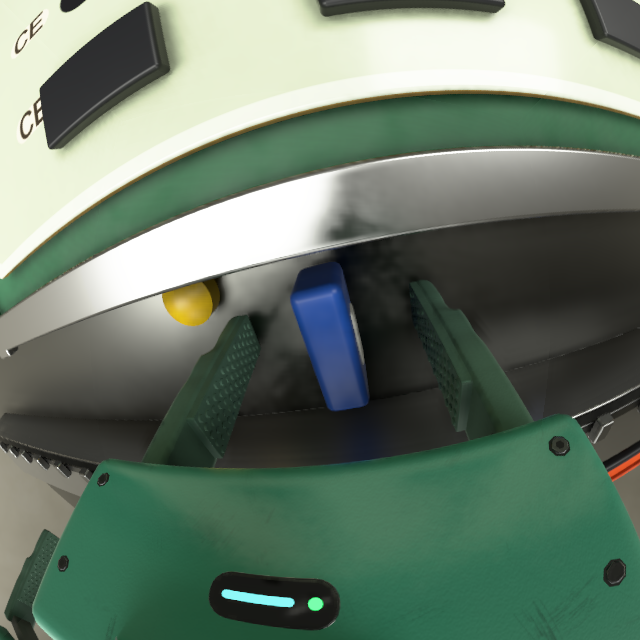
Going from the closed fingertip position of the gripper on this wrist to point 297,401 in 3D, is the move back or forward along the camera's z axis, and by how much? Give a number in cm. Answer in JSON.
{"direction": "forward", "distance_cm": 2.5}

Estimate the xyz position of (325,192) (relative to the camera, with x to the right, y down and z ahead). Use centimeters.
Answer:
(0.2, -3.8, 8.1)

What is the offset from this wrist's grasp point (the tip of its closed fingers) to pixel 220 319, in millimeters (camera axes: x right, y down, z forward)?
(-57, 3, 0)

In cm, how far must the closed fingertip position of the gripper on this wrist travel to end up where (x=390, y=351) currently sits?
3.8

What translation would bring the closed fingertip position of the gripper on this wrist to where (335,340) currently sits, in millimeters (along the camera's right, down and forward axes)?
(1, 11, -35)

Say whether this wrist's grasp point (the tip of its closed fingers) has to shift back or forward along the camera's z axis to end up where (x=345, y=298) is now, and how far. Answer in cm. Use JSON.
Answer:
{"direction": "back", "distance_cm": 3.8}

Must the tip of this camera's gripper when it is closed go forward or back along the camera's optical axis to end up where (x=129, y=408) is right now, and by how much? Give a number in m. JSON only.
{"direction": "forward", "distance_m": 0.045}

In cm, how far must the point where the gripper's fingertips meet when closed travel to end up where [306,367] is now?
3.4

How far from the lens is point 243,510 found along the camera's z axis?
0.133 ft

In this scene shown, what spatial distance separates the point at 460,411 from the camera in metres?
0.075

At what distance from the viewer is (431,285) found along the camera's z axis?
122 millimetres

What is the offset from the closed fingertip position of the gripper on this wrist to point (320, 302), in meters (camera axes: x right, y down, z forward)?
(-0.005, -0.003, -0.043)

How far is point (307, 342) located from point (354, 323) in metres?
0.021

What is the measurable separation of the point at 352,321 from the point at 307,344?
2.1 centimetres

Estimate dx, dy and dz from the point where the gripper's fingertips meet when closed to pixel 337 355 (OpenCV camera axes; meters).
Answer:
(0.002, 0.017, -0.032)

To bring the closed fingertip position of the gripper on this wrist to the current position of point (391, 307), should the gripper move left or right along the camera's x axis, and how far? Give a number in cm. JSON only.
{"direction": "right", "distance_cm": 2.9}

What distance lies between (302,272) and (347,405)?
62mm

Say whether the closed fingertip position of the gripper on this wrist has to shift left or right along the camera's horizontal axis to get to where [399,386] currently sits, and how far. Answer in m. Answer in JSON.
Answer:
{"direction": "right", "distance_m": 0.041}

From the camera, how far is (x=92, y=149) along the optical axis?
0.074 metres

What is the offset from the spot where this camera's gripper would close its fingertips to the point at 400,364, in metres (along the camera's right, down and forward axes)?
(0.039, 0.027, 0.008)
